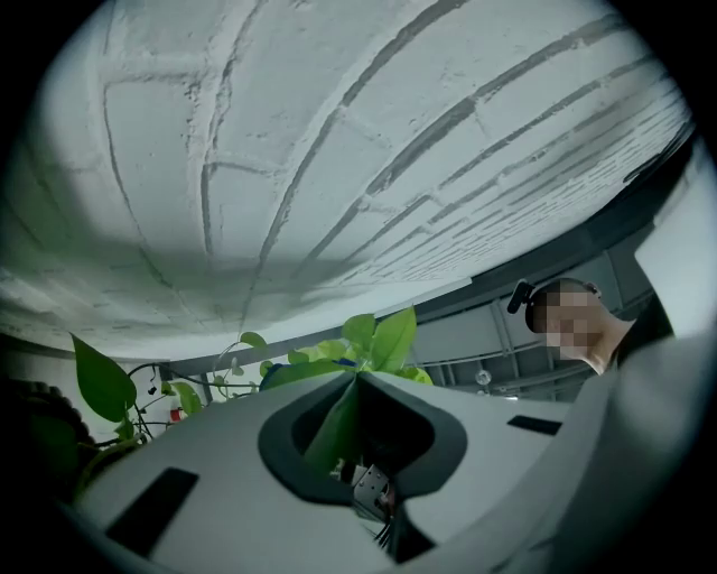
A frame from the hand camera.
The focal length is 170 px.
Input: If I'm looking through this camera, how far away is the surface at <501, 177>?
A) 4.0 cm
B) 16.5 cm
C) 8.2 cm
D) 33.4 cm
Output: B) 16.5 cm
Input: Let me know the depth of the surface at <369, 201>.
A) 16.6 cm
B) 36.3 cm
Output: A) 16.6 cm
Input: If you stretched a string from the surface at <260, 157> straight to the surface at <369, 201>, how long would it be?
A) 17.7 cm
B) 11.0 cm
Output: B) 11.0 cm
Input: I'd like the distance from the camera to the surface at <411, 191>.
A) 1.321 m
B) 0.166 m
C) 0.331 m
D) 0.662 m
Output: B) 0.166 m
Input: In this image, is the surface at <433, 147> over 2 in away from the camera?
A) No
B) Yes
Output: B) Yes
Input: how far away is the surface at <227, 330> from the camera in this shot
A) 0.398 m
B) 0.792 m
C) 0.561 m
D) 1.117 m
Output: C) 0.561 m
